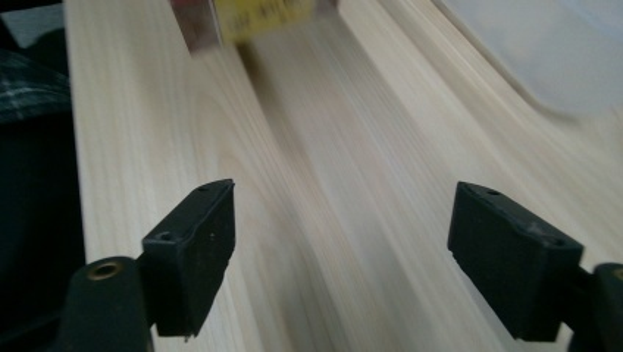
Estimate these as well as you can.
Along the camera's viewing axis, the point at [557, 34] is 13.9 cm out.
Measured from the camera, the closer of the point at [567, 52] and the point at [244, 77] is the point at [567, 52].
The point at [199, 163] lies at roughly 15.7 cm from the camera.
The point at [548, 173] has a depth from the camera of 14.5 cm.
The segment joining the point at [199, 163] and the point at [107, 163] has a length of 4.7 cm.
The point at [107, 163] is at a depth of 16.0 cm.
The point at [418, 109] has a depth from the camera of 16.5 cm.
